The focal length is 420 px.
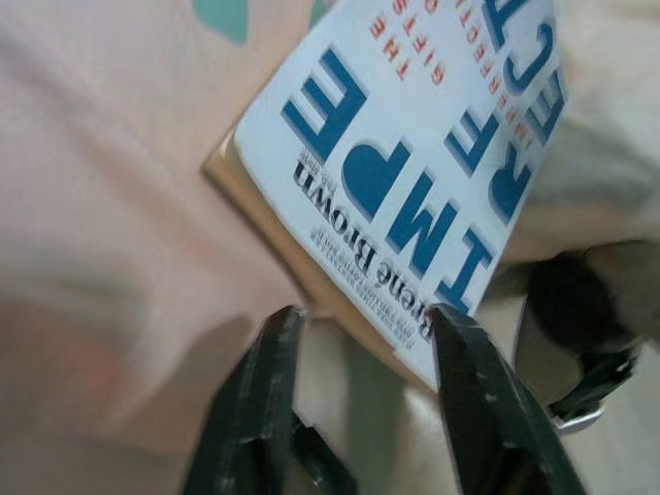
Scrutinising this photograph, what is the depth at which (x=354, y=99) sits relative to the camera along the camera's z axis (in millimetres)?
147

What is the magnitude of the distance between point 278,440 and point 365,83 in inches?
4.82

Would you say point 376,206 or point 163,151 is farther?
point 376,206

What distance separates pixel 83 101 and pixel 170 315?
5.3 cm

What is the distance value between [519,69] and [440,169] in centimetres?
8.2

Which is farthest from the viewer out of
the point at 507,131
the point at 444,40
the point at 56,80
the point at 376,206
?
the point at 507,131

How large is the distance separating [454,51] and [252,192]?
0.382 ft

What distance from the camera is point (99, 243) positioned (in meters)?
0.095

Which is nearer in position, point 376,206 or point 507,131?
point 376,206

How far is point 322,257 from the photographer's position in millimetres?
140

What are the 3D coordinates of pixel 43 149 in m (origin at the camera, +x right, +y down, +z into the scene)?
(-0.059, -0.021, 0.086)

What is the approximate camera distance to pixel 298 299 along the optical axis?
0.474 ft

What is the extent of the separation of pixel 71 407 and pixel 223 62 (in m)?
0.096

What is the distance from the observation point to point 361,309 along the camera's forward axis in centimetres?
15.2

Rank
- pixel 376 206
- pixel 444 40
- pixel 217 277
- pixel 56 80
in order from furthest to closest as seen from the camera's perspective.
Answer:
pixel 444 40, pixel 376 206, pixel 217 277, pixel 56 80

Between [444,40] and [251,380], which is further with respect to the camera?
[444,40]

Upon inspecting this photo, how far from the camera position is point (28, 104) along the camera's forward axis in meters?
0.083

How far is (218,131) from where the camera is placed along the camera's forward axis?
0.383 ft

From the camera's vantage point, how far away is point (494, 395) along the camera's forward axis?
0.075 meters

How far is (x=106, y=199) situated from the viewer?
0.096m

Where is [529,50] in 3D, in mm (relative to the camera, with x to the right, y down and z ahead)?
(101, -103, 215)

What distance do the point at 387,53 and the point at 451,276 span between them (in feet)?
0.305

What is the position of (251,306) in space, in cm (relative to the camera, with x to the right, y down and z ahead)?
(-2.5, 1.7, 12.8)
